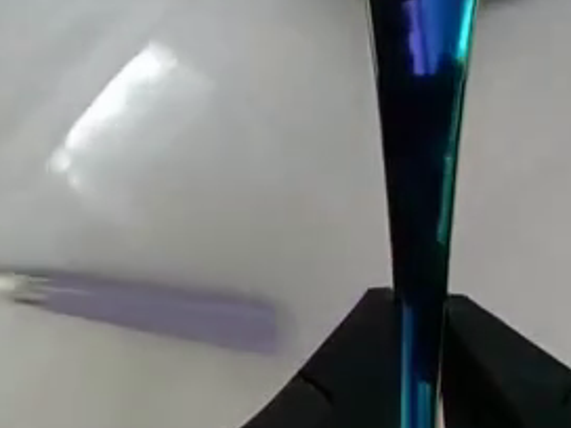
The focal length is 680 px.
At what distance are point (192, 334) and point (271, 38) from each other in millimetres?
107

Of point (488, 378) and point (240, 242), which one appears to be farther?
point (240, 242)

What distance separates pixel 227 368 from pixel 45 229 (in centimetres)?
7.6

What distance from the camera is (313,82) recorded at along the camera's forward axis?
9.67 inches

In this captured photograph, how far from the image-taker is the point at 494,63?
10.18 inches

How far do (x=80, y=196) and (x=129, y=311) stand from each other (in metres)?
0.04

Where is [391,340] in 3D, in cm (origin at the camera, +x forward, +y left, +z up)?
(8.6, -1.4, -1.6)

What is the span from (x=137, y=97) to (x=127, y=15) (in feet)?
0.09

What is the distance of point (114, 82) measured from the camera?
23.4cm

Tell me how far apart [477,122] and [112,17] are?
5.42 inches

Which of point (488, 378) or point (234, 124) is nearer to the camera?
point (488, 378)

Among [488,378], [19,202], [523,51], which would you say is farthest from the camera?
[523,51]

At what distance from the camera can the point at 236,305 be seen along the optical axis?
0.24 m

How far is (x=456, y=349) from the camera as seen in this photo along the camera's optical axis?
85mm

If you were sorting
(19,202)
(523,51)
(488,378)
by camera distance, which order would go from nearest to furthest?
(488,378) < (19,202) < (523,51)

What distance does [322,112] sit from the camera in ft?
0.81

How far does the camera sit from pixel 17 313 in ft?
0.75

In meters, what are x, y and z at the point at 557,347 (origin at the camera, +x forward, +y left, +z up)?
(0.267, -0.111, -0.054)

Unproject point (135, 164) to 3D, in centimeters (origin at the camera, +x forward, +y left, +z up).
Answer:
(23.5, 5.0, 1.7)

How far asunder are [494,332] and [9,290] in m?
0.18

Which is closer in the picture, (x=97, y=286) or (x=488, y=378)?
(x=488, y=378)

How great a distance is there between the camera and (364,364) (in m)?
0.08

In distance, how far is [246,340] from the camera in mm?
241
